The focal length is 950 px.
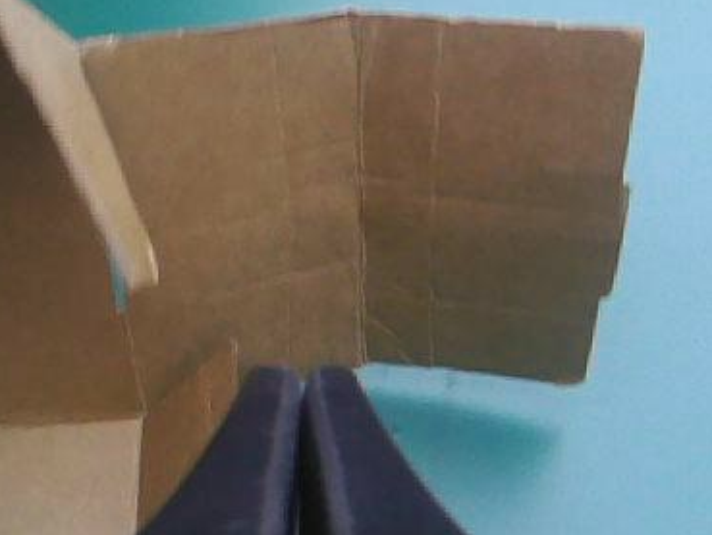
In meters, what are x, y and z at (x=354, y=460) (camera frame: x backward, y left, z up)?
(-0.096, 0.000, -0.019)

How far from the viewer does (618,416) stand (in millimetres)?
450

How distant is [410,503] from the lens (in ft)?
0.293

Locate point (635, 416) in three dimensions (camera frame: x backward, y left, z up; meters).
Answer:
(-0.449, -0.125, -0.066)

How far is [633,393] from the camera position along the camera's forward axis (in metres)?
0.456

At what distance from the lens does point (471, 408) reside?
0.448 meters

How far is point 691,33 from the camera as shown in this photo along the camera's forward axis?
595 mm

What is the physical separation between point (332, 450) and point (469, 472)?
0.345 metres

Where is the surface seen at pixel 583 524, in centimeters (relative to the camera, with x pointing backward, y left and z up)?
(-42.0, -9.4, -10.6)

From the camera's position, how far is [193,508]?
0.086 meters

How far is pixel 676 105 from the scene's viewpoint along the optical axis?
0.560 metres

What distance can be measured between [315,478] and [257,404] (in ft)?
0.044

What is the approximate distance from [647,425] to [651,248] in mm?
99

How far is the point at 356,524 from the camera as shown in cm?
8.5

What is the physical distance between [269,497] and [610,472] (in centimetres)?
37.0

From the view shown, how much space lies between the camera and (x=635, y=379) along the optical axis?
1.507 feet
